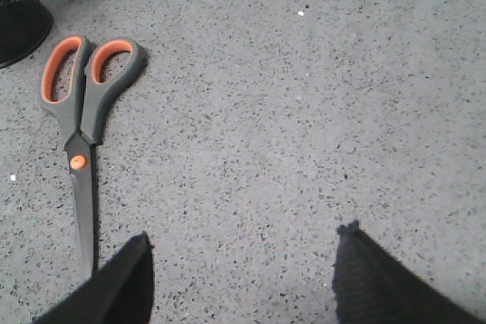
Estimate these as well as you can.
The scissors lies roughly 0.235 metres from the fingertips.
